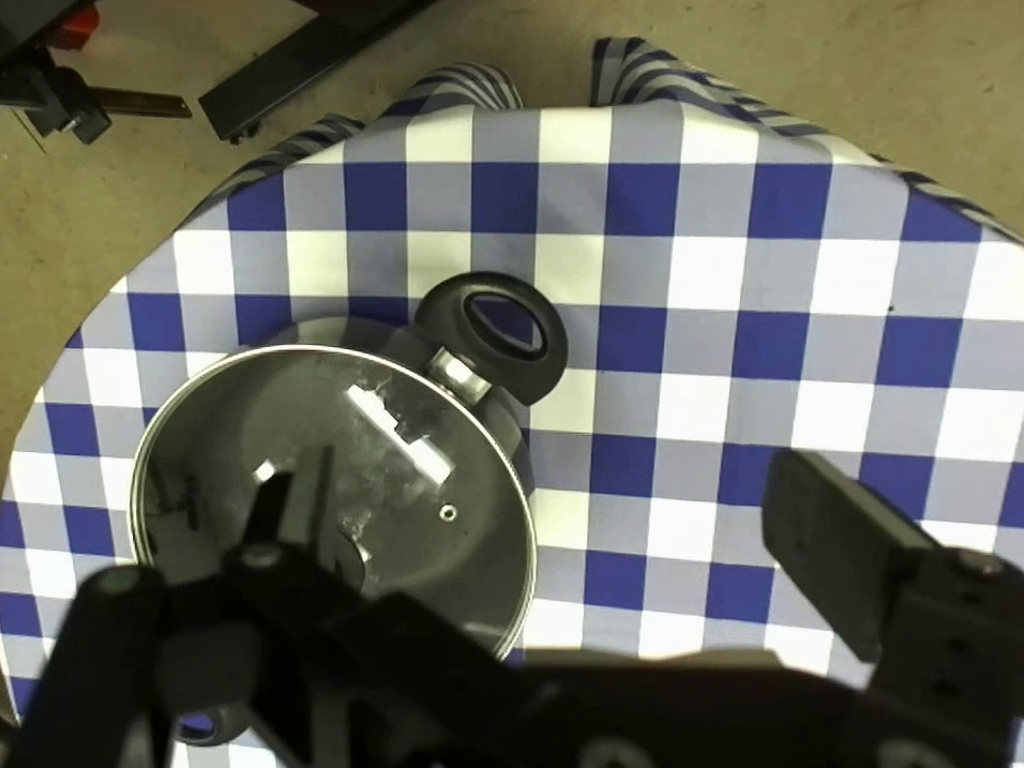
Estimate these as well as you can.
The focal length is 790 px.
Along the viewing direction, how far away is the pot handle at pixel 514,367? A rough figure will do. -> 41 centimeters
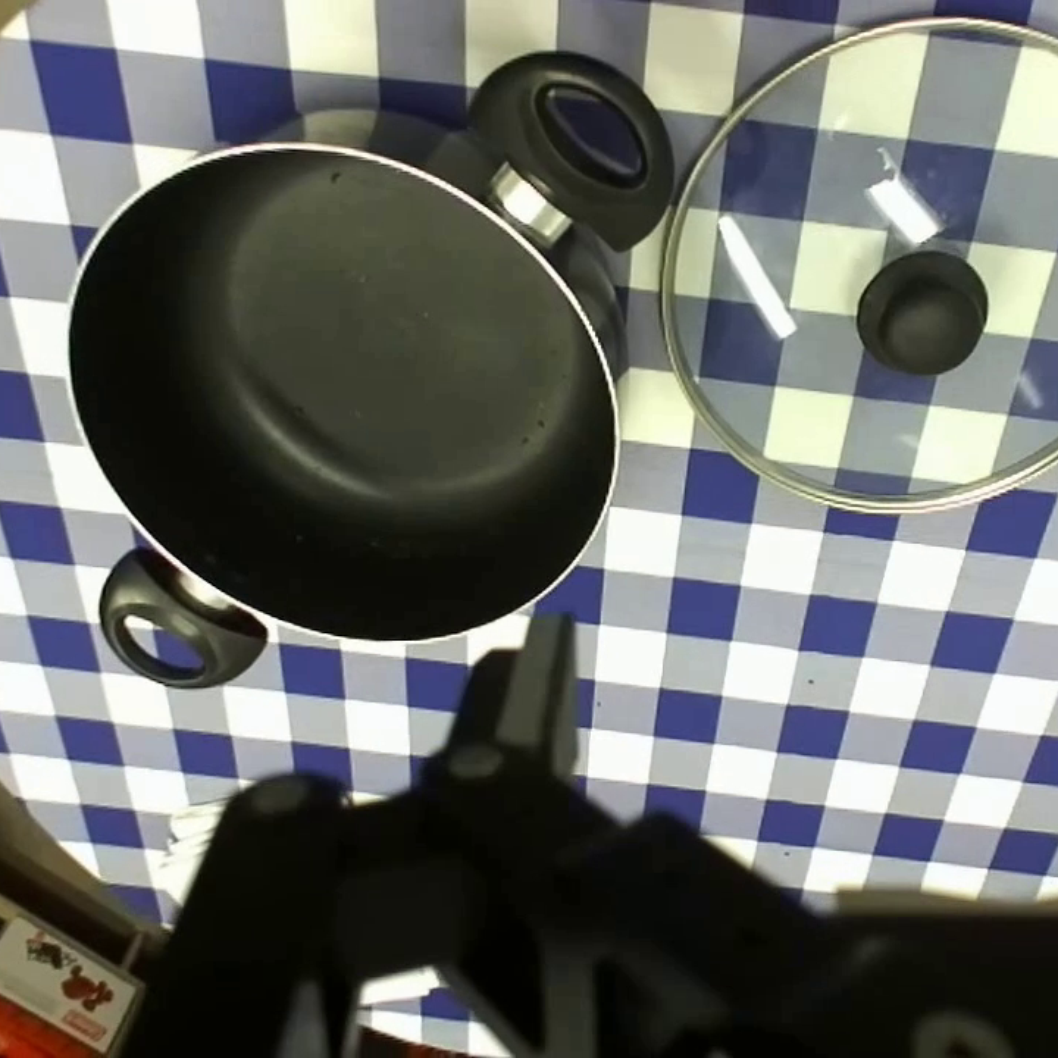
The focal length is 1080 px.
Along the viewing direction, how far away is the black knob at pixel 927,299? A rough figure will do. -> 48 centimeters
